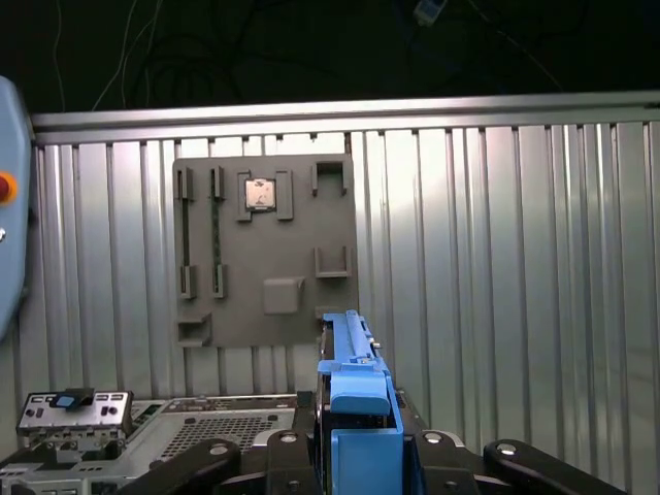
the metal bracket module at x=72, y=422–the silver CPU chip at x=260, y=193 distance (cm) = 27.8
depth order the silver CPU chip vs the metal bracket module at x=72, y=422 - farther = silver CPU chip
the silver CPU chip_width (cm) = 3.2
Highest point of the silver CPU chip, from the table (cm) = 2.1
